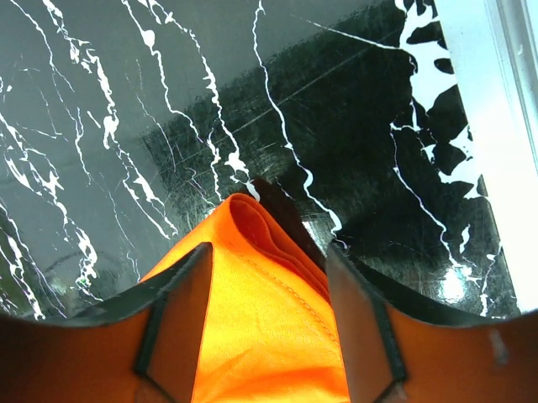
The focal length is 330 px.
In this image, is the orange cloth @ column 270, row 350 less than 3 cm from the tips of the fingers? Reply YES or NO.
NO

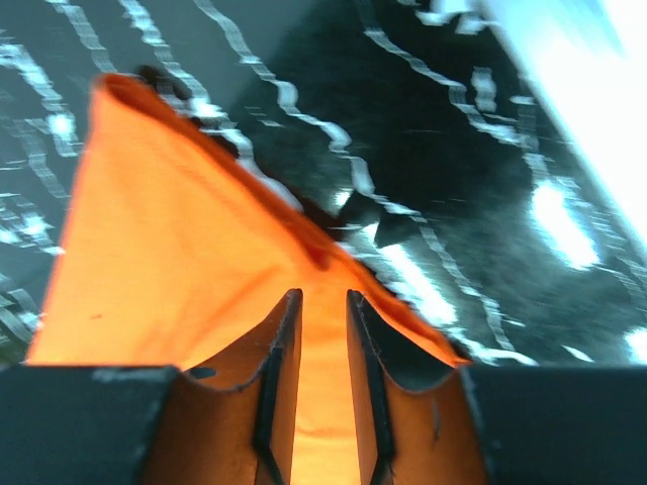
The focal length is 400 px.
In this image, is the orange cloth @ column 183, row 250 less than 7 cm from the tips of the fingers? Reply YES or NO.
NO

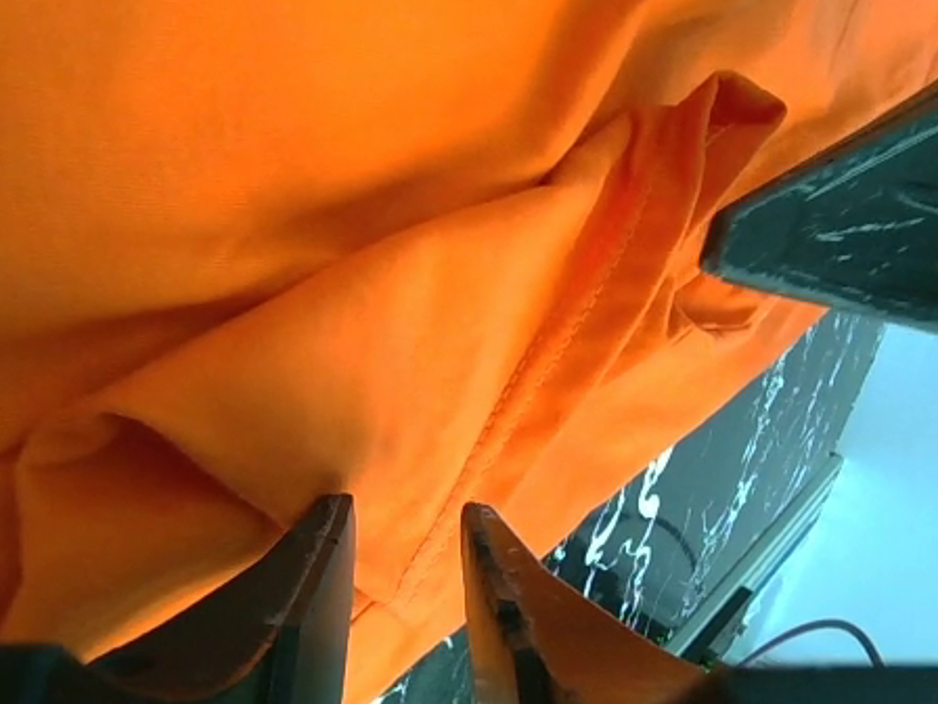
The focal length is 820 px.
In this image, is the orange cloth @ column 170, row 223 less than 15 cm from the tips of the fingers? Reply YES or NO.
YES

